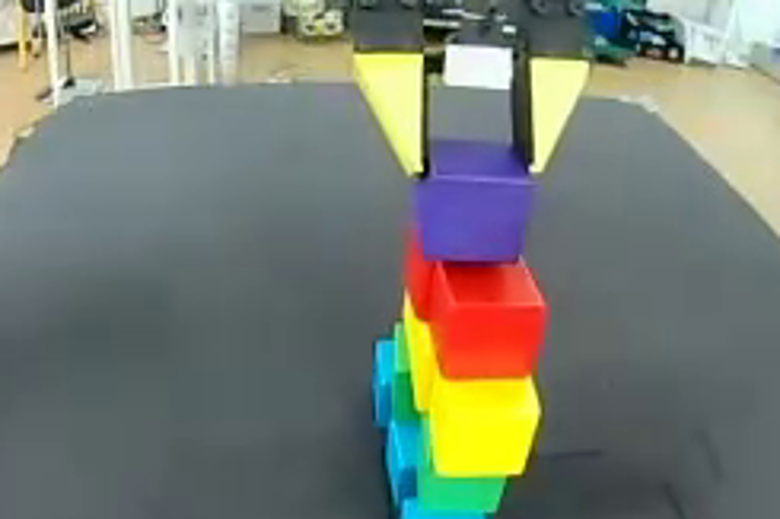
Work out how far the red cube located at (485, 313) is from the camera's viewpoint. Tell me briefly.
0.200 m from the camera.
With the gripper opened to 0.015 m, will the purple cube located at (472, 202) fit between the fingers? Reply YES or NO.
NO
